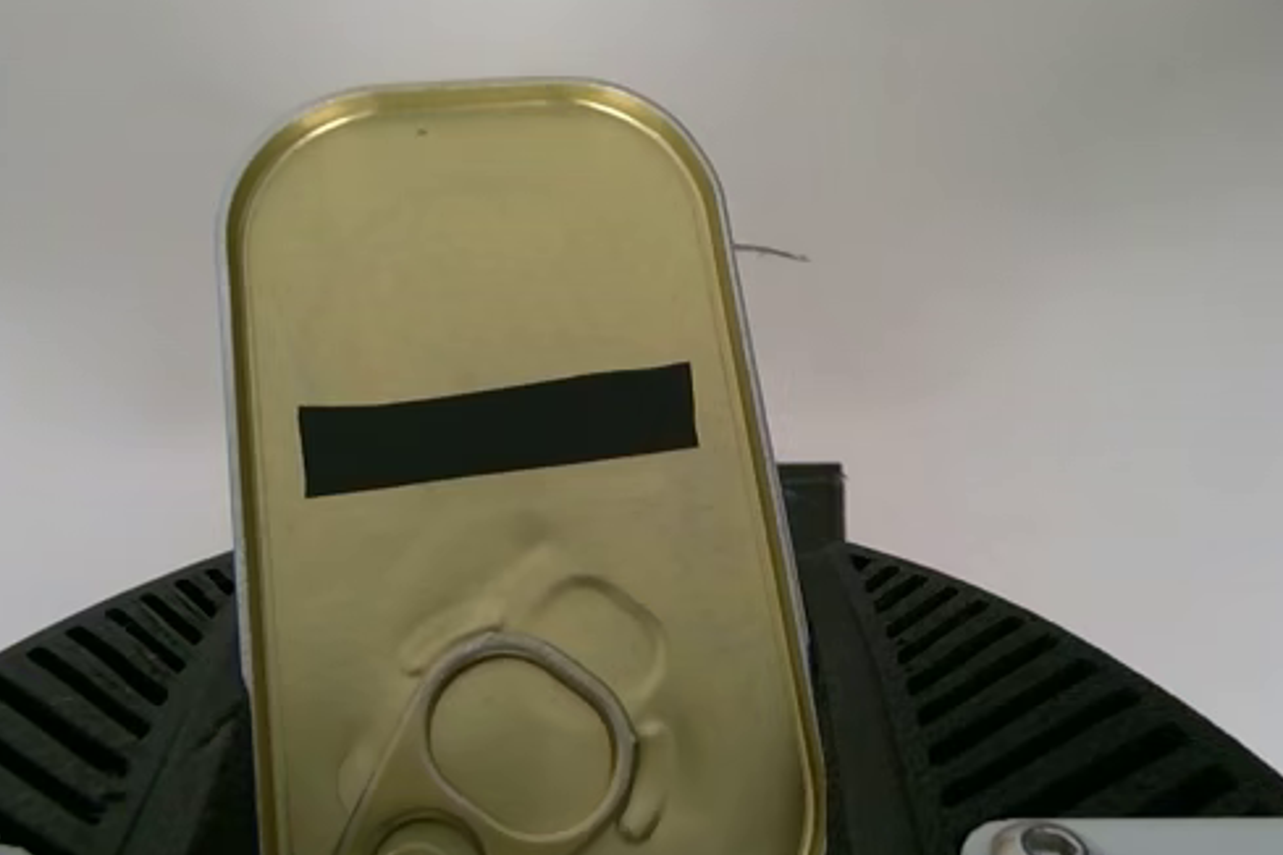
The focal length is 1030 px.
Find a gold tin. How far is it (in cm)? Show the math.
Location: (539, 764)
Opposite edges: (242, 578), (783, 530)
Size in pixels = √((783 - 242)² + (578 - 530)²) = 543 px
Actual size ≈ 5.5 cm
Depth = focal length · actual size / size in pixels = 1030 · 5.5 / 543 = 10.4 cm
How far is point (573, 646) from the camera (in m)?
0.104
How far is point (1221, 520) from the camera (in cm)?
30.0
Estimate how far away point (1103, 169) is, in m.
0.289
